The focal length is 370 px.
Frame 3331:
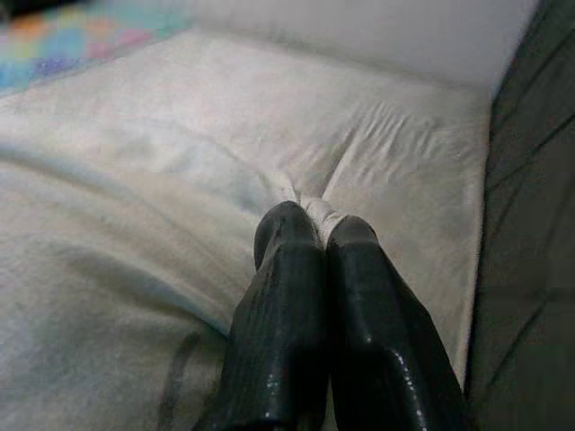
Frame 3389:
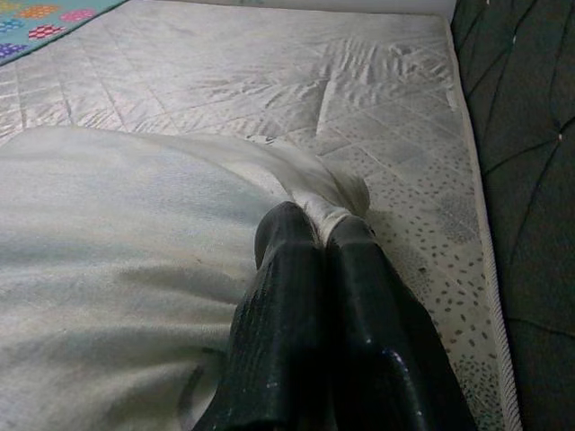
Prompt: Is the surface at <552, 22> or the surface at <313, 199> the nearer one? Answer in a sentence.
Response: The surface at <313, 199> is the nearer one.

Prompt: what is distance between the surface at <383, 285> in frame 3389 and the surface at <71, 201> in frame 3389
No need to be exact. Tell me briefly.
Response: Approximately 103mm.

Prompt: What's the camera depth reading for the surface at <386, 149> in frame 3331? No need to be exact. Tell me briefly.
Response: Around 892mm.

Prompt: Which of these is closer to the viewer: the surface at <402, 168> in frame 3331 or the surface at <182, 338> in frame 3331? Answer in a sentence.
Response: The surface at <182, 338> in frame 3331 is nearer the lens.

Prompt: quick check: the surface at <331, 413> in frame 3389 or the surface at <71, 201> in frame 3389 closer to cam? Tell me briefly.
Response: Going with the surface at <331, 413> in frame 3389.

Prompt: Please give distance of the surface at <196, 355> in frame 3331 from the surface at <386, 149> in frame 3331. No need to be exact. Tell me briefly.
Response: 876mm

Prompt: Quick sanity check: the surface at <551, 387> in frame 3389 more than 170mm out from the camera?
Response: yes

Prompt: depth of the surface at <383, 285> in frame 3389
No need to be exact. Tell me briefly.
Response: About 63mm from the camera.

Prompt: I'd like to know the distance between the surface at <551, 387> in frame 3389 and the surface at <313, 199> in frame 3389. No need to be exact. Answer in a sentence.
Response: I get 399mm.

